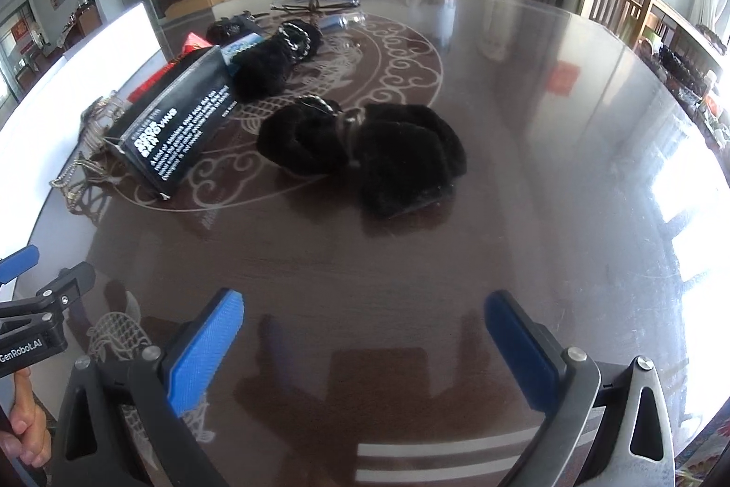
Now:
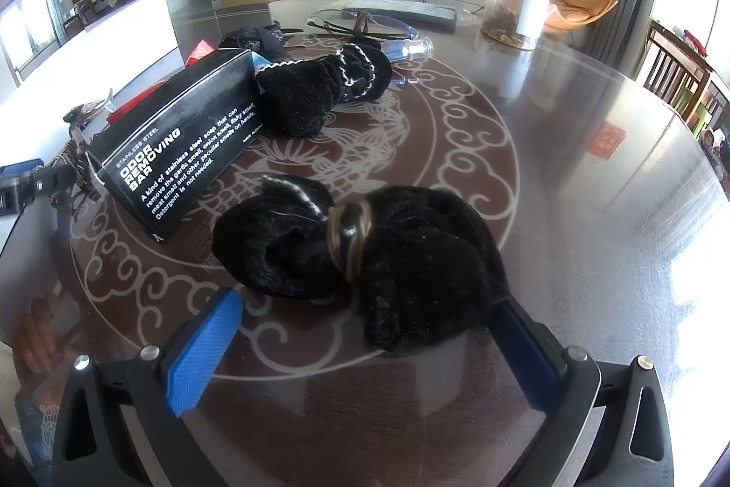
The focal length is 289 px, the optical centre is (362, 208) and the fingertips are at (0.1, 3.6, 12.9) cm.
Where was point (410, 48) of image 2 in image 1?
[345, 17]
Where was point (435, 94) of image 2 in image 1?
[376, 39]
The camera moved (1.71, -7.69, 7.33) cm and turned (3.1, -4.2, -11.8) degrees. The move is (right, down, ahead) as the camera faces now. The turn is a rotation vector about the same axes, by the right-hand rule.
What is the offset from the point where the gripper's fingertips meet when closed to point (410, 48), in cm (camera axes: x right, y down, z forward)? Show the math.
Same point in image 1: (345, 17)
Lens distortion: too large to triangulate
Depth by eye ≈ 21.7 cm
Right of the camera ≈ 4.1 cm
Down from the camera ≈ -13.7 cm
Offset = (right, down, depth) − fingertips = (4.1, -13.7, 21.7) − (0.1, 3.6, 12.9) = (4.0, -17.3, 8.8) cm
Between the fingers? no
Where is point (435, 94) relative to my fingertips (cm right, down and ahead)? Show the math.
Same point in image 1: (376, 39)
Lens distortion: too large to triangulate
Depth by eye ≈ 20.6 cm
Right of the camera ≈ 5.7 cm
Down from the camera ≈ -8.9 cm
Offset = (right, down, depth) − fingertips = (5.7, -8.9, 20.6) − (0.1, 3.6, 12.9) = (5.6, -12.5, 7.7) cm
Between the fingers? no
